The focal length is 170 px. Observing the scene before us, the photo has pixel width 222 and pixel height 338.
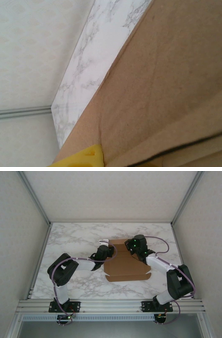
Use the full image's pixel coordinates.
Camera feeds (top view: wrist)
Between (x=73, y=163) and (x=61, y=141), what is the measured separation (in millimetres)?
653

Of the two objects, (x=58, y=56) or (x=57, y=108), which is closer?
(x=58, y=56)

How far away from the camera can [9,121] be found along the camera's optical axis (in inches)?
28.21

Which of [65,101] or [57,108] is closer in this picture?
[65,101]

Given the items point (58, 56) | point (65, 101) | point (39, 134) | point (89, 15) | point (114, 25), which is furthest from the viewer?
point (39, 134)

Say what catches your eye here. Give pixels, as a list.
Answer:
- brown sheet (170,63)

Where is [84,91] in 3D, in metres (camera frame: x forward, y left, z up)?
(0.462, 0.073, -0.022)

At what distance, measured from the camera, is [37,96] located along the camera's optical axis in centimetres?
71.3

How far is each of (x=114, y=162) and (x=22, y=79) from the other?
0.603 metres

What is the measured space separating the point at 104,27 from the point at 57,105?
437mm

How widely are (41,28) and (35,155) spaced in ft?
1.775

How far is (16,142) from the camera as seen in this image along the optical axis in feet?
2.229

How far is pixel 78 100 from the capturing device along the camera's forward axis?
1.643 feet

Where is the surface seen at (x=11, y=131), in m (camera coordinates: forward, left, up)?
(0.699, 0.437, -0.209)

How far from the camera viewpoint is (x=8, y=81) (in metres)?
0.559

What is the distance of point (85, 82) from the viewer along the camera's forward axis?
1.491ft

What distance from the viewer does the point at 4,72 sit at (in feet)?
1.687

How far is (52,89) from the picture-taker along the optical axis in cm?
70.7
